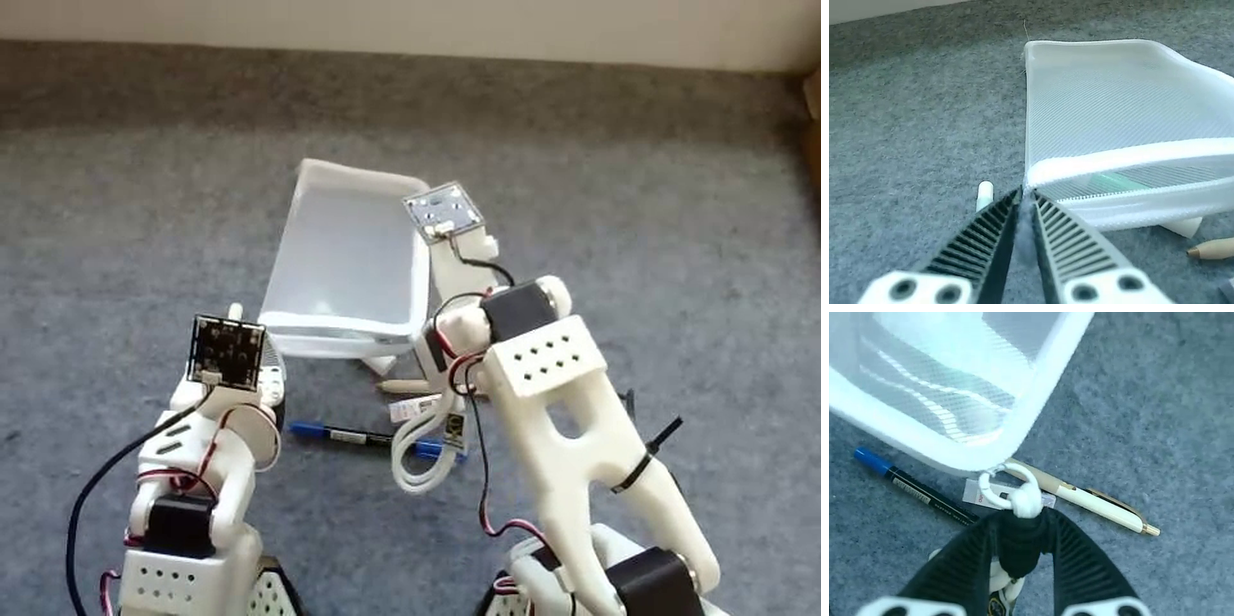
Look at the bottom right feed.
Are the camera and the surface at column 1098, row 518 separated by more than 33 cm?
no
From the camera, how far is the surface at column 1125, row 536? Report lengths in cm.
Estimated at 20.2 cm.
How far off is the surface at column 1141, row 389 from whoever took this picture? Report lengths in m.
Looks like 0.187 m.
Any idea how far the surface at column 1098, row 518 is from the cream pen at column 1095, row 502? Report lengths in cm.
About 1.7 cm.
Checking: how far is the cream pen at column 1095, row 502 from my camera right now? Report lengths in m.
About 0.191 m from the camera.
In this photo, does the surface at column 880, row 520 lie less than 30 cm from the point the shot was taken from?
yes
